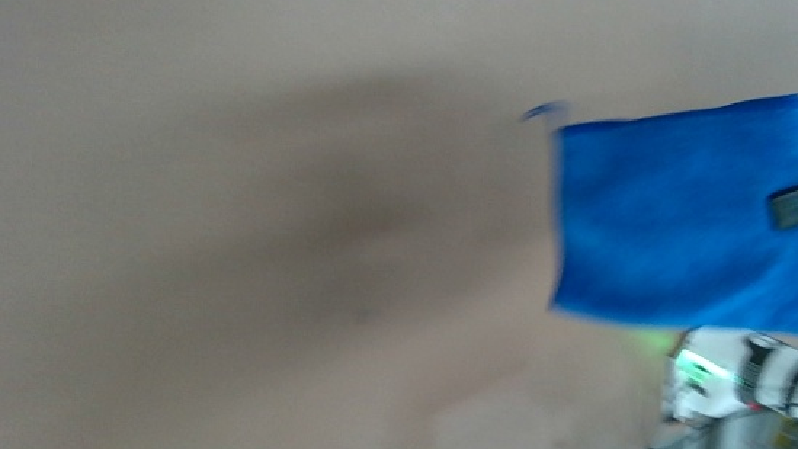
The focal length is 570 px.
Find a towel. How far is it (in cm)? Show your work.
Location: (682, 212)
Edge pixels: (689, 111), (689, 327)
Size in the image = 327 - 111 = 216 px
Physical size ≈ 16.2 cm
Distance = focal length * physical size / size in the image = 570 * 16.2 / 216 = 42.8 cm
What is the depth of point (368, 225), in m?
0.599
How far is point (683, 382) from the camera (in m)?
1.090
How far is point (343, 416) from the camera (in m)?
0.658
